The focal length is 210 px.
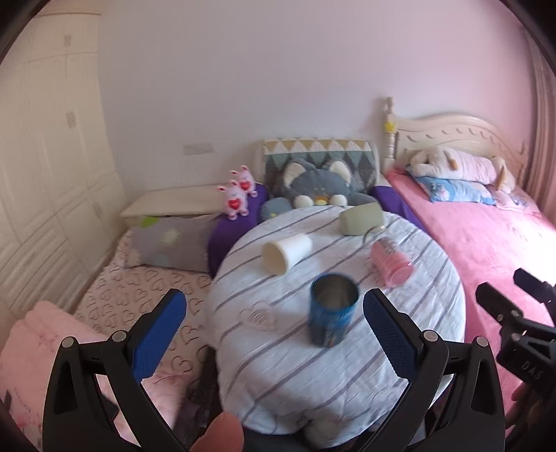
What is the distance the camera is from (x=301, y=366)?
26.9 cm

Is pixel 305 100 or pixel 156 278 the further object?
pixel 305 100

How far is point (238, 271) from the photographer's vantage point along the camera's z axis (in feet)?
1.481

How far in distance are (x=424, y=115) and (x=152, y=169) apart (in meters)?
2.143

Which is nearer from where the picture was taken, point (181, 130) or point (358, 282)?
point (358, 282)

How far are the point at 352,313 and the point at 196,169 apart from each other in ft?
5.132

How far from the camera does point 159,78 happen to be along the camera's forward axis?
1128 millimetres

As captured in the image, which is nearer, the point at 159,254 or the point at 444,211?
the point at 444,211

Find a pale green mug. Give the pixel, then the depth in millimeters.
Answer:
(361, 219), 492 millimeters

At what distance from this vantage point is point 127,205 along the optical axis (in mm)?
1773

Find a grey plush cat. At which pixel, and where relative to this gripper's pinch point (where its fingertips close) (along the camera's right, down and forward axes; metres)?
[320,183], offset (0.244, -0.272, 0.942)

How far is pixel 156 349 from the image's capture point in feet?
0.241

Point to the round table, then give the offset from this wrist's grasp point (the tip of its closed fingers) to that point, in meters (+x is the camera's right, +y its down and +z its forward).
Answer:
(278, 382), offset (0.008, 0.190, 0.124)

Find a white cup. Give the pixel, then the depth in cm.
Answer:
(287, 252), 40.3 cm

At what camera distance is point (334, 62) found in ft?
3.220

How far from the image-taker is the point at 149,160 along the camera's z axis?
4.991 feet

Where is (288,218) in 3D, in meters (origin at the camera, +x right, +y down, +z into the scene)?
(0.046, -0.031, 0.618)

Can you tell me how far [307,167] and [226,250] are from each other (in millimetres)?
626

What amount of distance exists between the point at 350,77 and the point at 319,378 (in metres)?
1.445

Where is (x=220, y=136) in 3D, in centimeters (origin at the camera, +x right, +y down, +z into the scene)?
(-36.6, -64.2, 136.7)

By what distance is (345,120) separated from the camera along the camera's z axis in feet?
3.889

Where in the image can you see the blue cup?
(332, 309)
